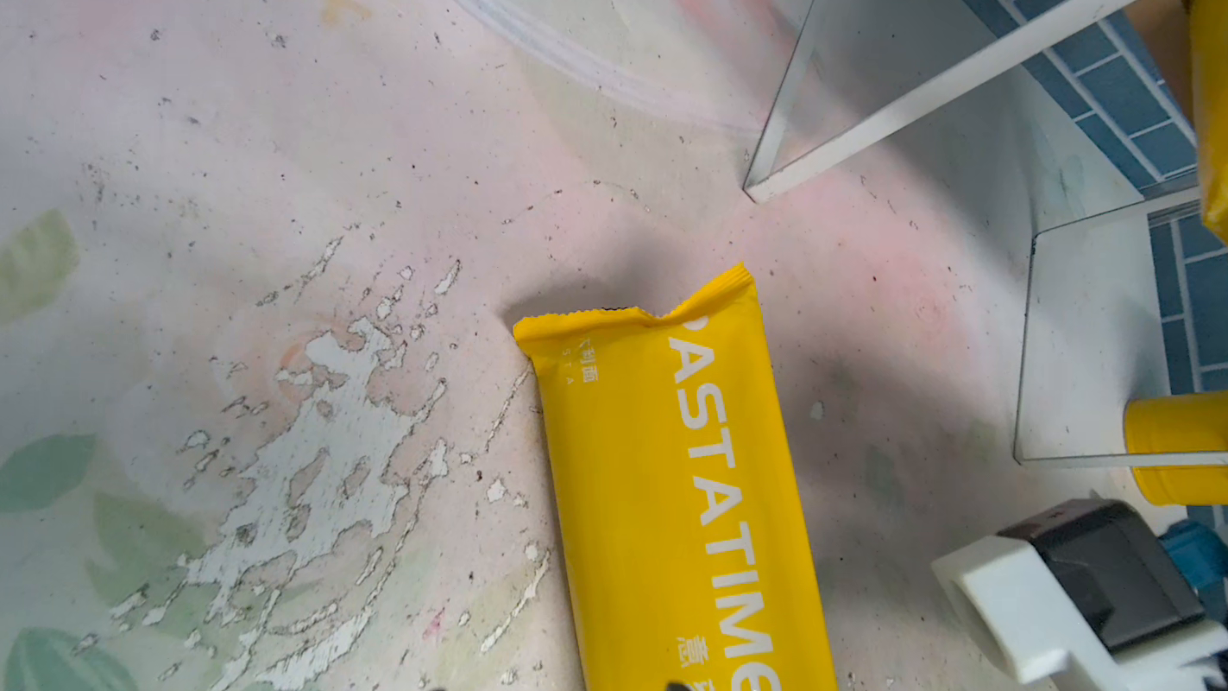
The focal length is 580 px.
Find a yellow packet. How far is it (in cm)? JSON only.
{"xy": [687, 549], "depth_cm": 19.6}
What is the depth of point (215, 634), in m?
0.169
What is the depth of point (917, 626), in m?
0.328
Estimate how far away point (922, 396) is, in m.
0.371
